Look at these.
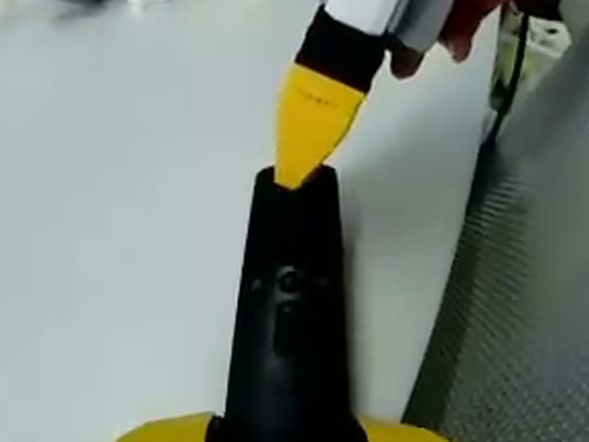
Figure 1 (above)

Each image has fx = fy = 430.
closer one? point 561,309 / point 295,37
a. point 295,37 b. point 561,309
b.
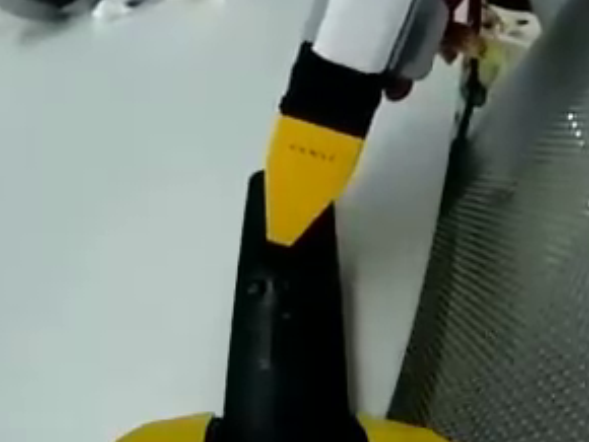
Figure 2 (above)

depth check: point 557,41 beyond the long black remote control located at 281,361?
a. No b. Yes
b.
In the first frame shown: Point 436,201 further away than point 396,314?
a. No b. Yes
b.
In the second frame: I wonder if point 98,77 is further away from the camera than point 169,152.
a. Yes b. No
a.
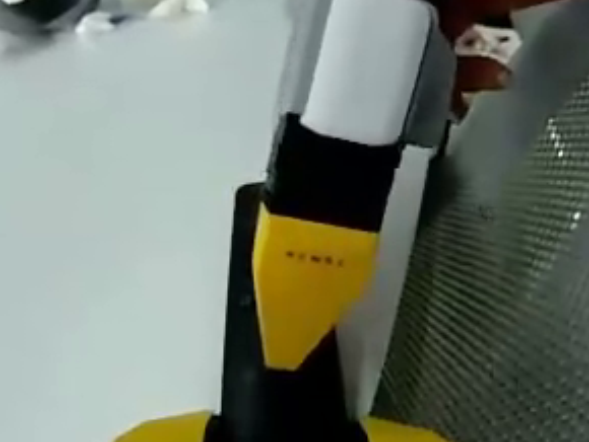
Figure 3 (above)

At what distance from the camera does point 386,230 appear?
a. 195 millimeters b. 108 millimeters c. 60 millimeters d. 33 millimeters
a.
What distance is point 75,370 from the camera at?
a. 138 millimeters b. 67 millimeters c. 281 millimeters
a.
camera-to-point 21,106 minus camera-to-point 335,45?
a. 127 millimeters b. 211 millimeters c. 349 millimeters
b.
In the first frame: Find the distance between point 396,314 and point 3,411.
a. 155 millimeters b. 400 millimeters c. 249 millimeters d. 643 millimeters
a.
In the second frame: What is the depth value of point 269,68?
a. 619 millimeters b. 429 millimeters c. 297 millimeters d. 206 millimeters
c.
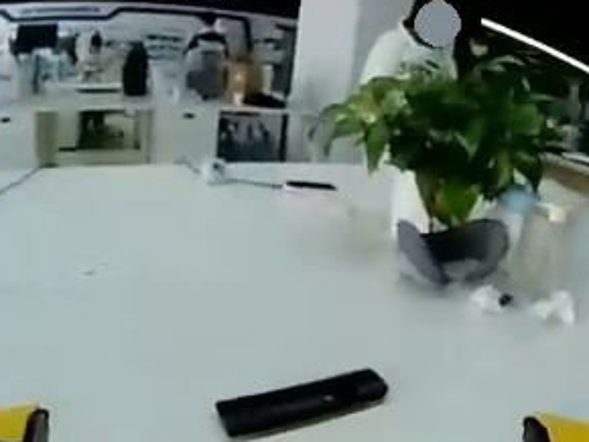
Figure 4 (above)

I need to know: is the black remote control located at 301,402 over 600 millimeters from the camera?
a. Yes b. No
b.
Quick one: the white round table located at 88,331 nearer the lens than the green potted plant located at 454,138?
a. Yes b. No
a.
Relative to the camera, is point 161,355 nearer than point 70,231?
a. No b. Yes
b.
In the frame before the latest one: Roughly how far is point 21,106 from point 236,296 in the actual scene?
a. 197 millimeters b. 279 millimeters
b.
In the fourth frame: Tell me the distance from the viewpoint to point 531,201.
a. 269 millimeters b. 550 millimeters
b.
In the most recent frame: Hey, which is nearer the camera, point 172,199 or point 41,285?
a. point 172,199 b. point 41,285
b.
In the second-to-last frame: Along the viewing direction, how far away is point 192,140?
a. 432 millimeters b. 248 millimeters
b.
